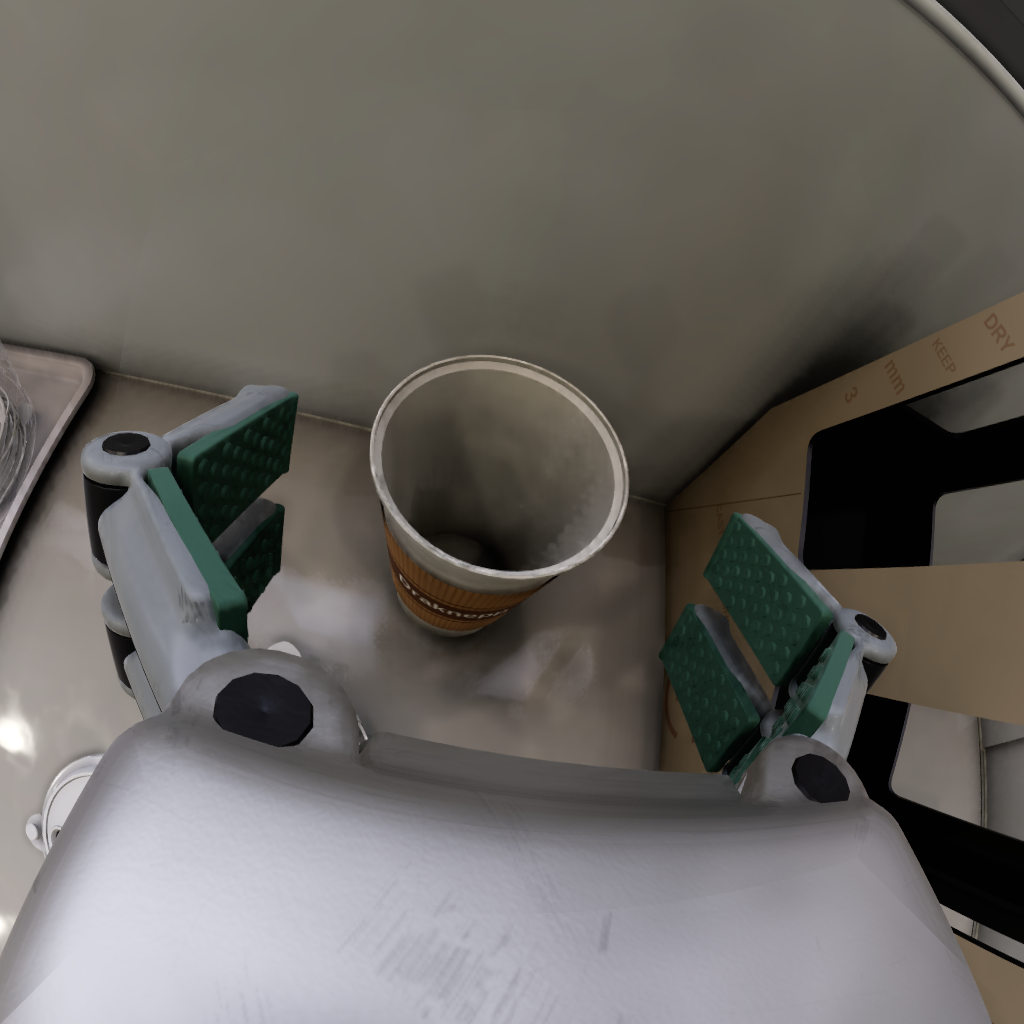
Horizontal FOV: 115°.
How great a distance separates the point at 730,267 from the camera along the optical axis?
0.587 ft

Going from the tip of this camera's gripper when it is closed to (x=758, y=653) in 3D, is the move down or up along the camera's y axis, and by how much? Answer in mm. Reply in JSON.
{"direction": "down", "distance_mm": 24}

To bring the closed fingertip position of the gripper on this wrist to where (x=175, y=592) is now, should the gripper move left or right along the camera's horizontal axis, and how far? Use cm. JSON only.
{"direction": "left", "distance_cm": 3.4}

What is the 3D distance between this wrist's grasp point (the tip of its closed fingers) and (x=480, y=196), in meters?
0.134

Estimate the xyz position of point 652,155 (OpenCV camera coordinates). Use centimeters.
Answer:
(4.9, -12.5, 14.5)

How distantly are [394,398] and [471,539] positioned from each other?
13.0 centimetres

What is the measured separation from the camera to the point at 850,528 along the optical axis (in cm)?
23.3

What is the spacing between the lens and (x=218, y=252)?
0.640ft

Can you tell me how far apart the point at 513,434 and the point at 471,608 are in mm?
75

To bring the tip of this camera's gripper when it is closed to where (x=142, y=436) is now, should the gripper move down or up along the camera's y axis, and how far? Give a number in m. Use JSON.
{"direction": "up", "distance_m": 0.020}

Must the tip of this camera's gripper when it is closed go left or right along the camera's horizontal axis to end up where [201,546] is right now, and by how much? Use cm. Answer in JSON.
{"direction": "left", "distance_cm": 3.3}

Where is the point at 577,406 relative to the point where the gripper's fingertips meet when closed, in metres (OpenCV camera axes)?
(0.027, -0.047, 0.059)

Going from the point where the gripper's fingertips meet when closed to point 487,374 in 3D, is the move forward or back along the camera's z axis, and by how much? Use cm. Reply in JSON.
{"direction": "forward", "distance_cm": 5.9}

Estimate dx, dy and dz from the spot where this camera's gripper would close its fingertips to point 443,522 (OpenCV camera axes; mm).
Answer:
(-34, -2, 142)

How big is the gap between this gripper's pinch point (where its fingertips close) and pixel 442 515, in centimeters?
14.0

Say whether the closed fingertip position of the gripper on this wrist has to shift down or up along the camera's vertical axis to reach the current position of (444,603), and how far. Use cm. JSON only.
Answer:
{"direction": "down", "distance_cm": 2.7}

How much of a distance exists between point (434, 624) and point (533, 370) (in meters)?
0.122

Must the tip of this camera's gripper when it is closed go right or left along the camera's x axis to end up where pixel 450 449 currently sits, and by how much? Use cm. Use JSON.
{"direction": "left", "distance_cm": 2.4}

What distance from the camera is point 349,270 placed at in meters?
0.205

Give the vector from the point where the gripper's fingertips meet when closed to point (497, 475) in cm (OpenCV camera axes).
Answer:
(-0.4, -2.5, 10.8)
